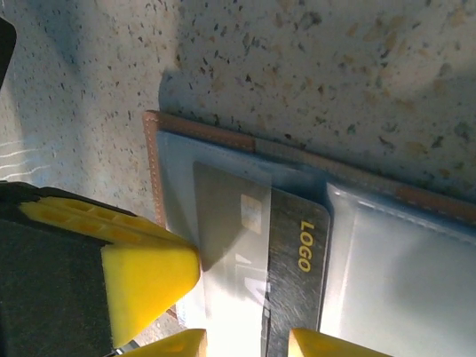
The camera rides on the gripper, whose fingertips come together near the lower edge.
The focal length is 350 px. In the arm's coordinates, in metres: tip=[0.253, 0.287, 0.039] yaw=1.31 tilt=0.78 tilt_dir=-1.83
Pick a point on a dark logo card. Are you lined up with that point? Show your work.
Dark logo card: pixel (299, 257)
Spot straight below the gripper: (301, 303)
Gap right in the image ≈ -0.002 m
Gap up in the image ≈ 0.016 m
Image right, in the arm's axes = (cos(yaw), sin(yaw)) = (cos(1.31), sin(1.31)) = (0.258, 0.966)
Image up, in the arm's axes = (-sin(yaw), cos(yaw)) = (-0.966, 0.258)
Move = gap right × image right + gap up × image up = -0.002 × (0.258, 0.966) + 0.016 × (-0.966, 0.258) = (-0.016, 0.002) m
Target = tip + move = (0.253, 0.287) + (-0.016, 0.002) = (0.237, 0.289) m
Distance to move = √((-0.016)² + 0.002²) = 0.016 m
Lined up (within 0.02 m)? 0.016 < 0.02, so yes
